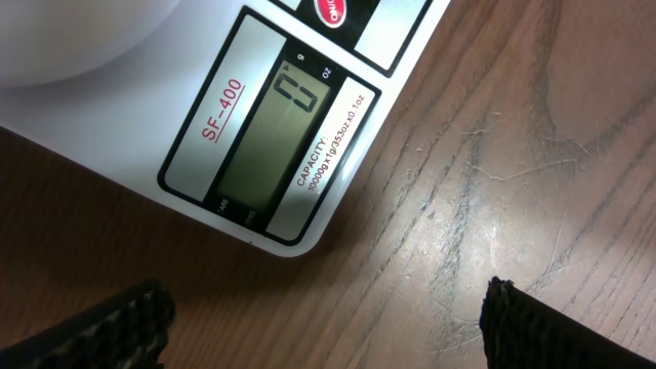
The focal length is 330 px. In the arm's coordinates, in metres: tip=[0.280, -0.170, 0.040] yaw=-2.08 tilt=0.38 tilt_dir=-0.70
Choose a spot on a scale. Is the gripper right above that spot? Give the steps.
Scale: at (227, 121)
Going straight down, the gripper lands at: (318, 252)
Offset right in the picture ≈ -0.033 m
Offset up in the picture ≈ 0.054 m
Picture right, in the arm's axes = (cos(yaw), sin(yaw)) = (cos(-2.08), sin(-2.08)) = (-0.487, -0.873)
Picture up, in the arm's axes = (-sin(yaw), cos(yaw)) = (0.873, -0.487)
Move = offset right · picture right + offset up · picture up = -0.033 · (-0.487, -0.873) + 0.054 · (0.873, -0.487) = (0.063, 0.003) m
New position = tip + move = (0.280, -0.170) + (0.063, 0.003) = (0.343, -0.167) m
Distance to move = √(0.063² + 0.003²) = 0.063 m
Lined up (within 0.02 m)? 0.063 ≥ 0.02, so no
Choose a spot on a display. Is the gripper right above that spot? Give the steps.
Display: at (294, 95)
Going straight down, the gripper lands at: (318, 252)
Offset right in the picture ≈ -0.010 m
Offset up in the picture ≈ 0.063 m
Picture right, in the arm's axes = (cos(yaw), sin(yaw)) = (cos(-2.08), sin(-2.08)) = (-0.487, -0.873)
Picture up, in the arm's axes = (-sin(yaw), cos(yaw)) = (0.873, -0.487)
Move = offset right · picture right + offset up · picture up = -0.010 · (-0.487, -0.873) + 0.063 · (0.873, -0.487) = (0.060, -0.022) m
New position = tip + move = (0.280, -0.170) + (0.060, -0.022) = (0.340, -0.192) m
Distance to move = √(0.060² + (-0.022)²) = 0.064 m
Lined up (within 0.02 m)? 0.064 ≥ 0.02, so no
